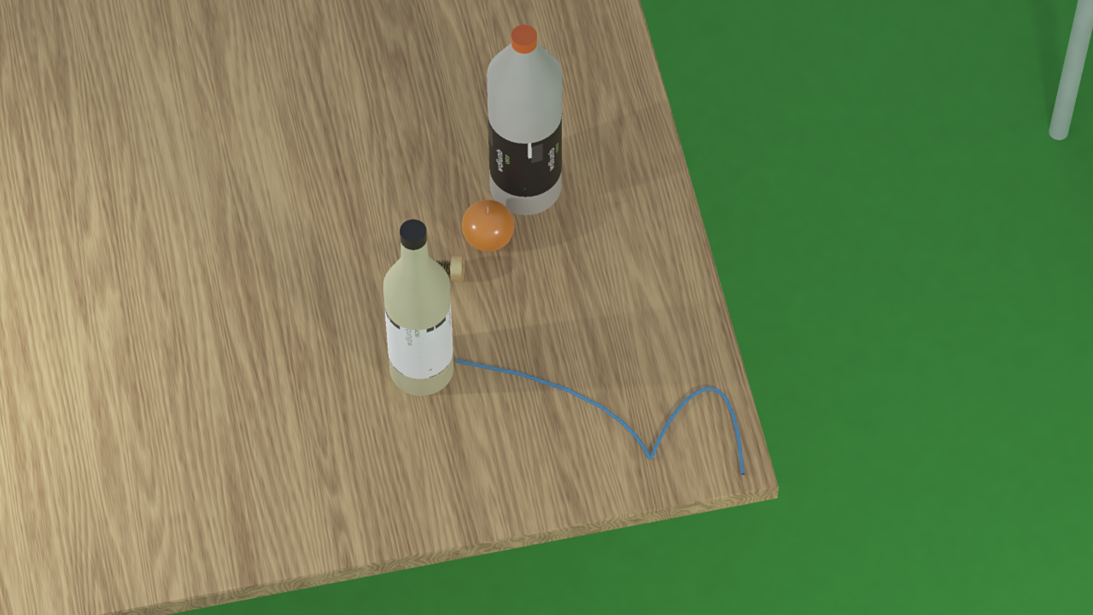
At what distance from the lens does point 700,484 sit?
391.4 centimetres

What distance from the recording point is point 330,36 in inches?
167.32

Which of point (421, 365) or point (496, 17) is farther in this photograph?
point (496, 17)

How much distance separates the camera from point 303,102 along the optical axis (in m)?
4.196

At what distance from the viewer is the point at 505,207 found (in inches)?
159.75

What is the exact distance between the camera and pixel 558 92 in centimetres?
393.0

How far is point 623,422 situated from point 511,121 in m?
0.376

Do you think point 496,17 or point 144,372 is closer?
point 144,372

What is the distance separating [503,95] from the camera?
391.2 cm

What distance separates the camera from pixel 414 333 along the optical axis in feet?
12.648

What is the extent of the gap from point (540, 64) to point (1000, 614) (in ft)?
3.703

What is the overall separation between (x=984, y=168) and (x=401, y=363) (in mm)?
1304

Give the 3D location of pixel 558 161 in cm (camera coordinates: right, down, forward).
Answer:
(1.5, -17.5, 405.8)

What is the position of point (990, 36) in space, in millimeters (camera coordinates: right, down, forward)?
(664, -405, 5037)

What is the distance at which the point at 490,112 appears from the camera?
3.969m

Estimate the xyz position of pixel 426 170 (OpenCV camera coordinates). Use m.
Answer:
(-0.148, -0.169, 4.144)

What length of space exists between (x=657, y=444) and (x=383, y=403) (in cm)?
32.6

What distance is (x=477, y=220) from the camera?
4039 mm

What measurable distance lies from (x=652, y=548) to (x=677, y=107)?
733mm

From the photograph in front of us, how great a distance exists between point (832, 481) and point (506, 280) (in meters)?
0.780

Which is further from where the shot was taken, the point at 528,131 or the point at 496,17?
the point at 496,17
